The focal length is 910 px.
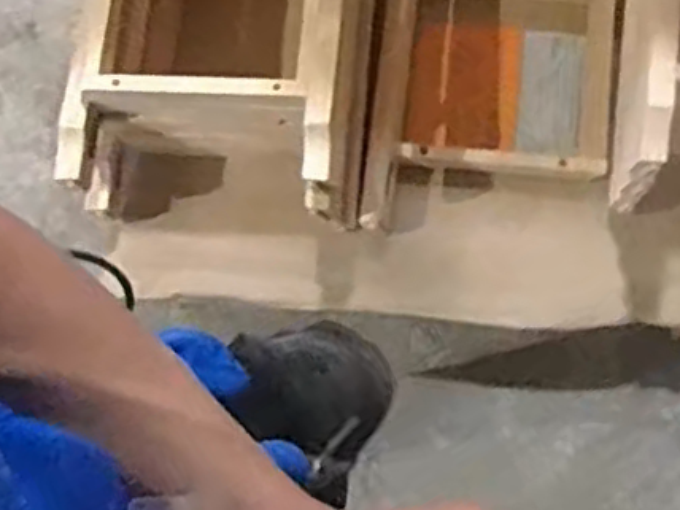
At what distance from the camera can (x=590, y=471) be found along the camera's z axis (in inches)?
51.33

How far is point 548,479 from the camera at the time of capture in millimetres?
1312

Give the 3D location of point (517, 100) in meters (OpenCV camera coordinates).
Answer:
(0.257, -0.222, 1.286)

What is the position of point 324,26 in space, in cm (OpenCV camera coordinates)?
(-1.5, -28.1, 112.1)

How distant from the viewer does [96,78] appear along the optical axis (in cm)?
116.1

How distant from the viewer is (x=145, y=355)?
0.412 metres

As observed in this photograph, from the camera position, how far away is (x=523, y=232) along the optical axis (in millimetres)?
1259

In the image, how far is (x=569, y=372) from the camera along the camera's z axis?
1332mm

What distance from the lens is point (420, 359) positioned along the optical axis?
136.7cm

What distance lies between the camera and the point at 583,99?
1271 mm

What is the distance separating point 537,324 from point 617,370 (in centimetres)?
16.6

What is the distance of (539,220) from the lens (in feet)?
4.105

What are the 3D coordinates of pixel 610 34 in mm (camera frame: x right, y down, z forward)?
(394, -321, 1268)
